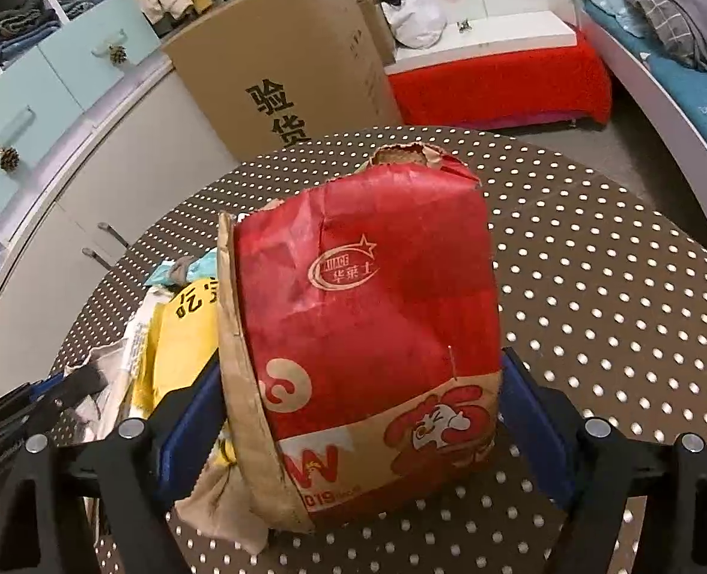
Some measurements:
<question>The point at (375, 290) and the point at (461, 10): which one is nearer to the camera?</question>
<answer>The point at (375, 290)</answer>
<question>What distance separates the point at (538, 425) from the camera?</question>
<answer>Roughly 7.7 cm</answer>
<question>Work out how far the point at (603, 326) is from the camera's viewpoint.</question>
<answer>Roughly 13.9 cm</answer>
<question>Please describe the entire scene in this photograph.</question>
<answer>A red and brown paper bag with printed logos stands on a brown, white-dotted surface between the jaws of a gripper, with a yellow package and other items beside it. Behind it are a large cardboard box with Chinese characters, pale cabinets with handles, and a low white-topped piece of furniture draped in red. Part of a bed or similar furniture with blue fabric is visible at the upper right.</answer>
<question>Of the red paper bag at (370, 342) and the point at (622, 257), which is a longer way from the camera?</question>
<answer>The point at (622, 257)</answer>
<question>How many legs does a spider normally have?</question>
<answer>Eight legs</answer>
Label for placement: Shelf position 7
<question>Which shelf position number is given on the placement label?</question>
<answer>Shelf position 7</answer>
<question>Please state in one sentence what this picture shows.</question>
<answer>The picture shows a robotic gripper positioned around a red and brown paper bag on a brown surface with white dots.</answer>
